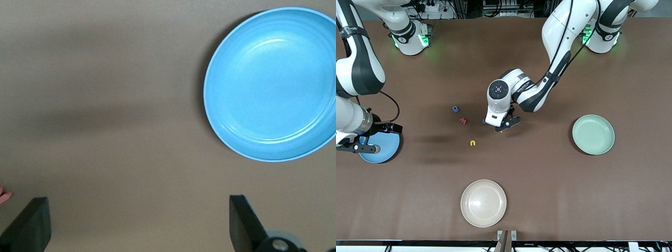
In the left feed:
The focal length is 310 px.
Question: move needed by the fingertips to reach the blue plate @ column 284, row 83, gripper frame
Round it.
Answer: Right: 17 centimeters, up: 4 centimeters, forward: 23 centimeters

